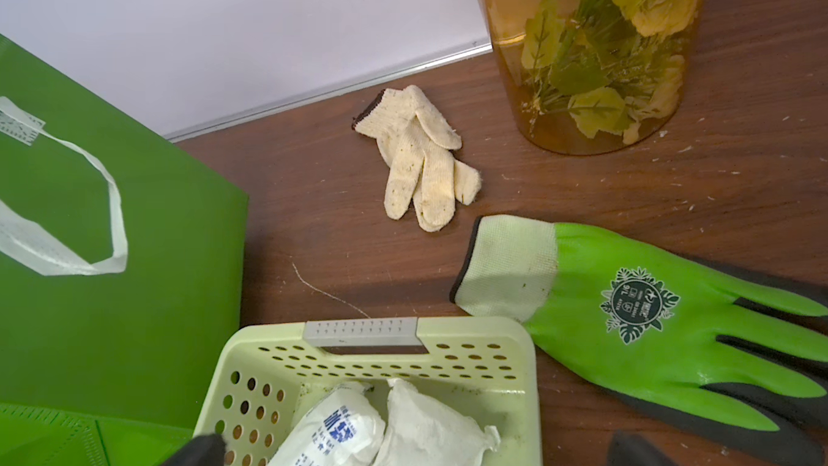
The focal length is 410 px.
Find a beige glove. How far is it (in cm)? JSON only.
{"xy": [407, 127], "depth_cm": 41.7}
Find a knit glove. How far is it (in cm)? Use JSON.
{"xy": [676, 332], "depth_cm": 23.8}
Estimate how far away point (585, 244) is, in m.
0.28
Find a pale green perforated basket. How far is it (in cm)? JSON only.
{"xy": [472, 365], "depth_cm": 25.6}
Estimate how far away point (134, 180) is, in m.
0.33
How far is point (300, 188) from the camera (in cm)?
49.0
